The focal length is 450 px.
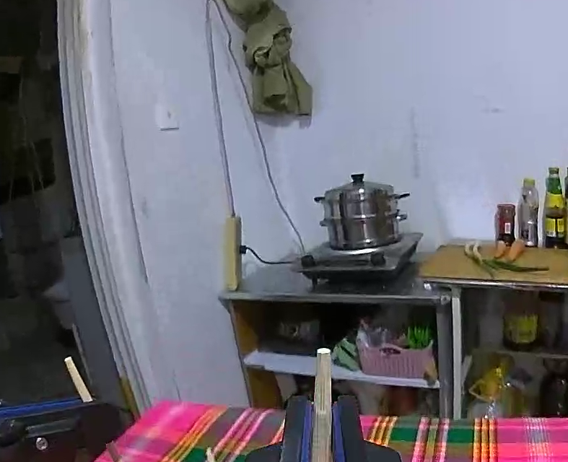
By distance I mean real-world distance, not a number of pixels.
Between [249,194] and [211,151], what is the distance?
0.749 ft

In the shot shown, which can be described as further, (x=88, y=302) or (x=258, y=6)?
(x=88, y=302)

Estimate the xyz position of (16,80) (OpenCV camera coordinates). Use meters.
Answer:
(-1.765, -1.058, 2.439)

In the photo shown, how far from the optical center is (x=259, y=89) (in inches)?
64.54

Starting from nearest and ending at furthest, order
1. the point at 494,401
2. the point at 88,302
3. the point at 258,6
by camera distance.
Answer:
1. the point at 494,401
2. the point at 258,6
3. the point at 88,302

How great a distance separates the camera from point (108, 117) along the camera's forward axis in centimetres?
115.5

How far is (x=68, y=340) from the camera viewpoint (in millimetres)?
2513

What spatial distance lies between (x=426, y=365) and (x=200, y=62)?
1181 millimetres

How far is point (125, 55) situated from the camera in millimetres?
1152

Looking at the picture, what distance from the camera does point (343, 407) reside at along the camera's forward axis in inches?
4.18

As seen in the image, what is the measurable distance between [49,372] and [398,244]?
2.364m

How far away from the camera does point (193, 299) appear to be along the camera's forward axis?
1339 millimetres

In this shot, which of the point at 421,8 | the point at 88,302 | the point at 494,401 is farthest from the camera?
the point at 88,302

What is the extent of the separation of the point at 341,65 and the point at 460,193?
0.647 metres

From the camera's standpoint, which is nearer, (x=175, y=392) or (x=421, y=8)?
(x=175, y=392)

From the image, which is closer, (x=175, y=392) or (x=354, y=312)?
(x=175, y=392)

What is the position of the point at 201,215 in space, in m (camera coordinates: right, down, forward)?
(-0.258, -0.052, 1.386)

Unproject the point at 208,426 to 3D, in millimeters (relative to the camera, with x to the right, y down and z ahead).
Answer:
(-118, 291, 621)

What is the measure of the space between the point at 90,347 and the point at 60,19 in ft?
4.743

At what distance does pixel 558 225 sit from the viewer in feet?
4.078

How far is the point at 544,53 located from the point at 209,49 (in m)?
1.118

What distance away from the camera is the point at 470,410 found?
125.2 cm

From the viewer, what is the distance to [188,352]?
1322 mm
